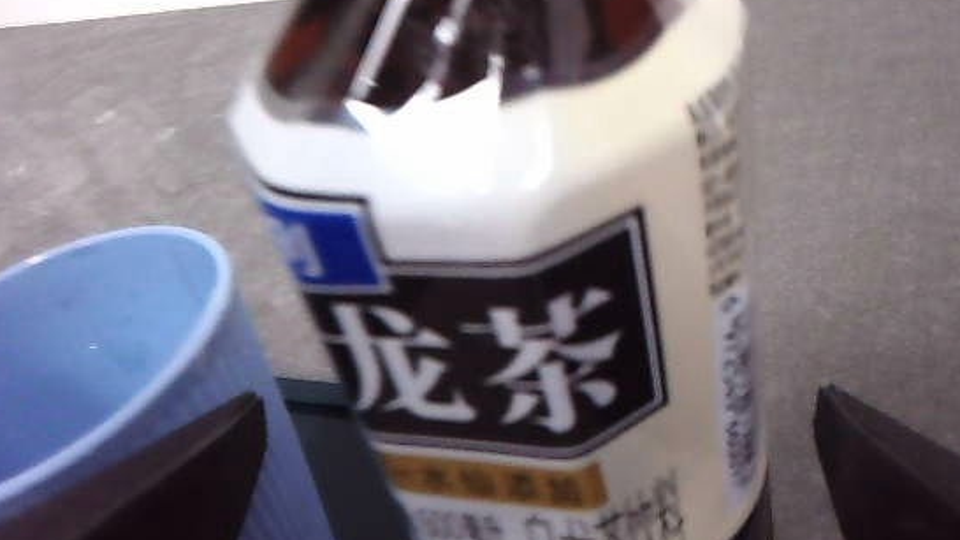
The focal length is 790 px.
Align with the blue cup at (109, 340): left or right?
Left, that's it.
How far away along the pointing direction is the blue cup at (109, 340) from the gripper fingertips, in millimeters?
Approximately 74 millimeters.
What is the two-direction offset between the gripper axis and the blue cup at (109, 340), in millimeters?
You'd move 110 millimeters to the left and 29 millimeters down.
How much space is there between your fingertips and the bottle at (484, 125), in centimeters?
The bottle at (484, 125) is 6.5 centimeters away.
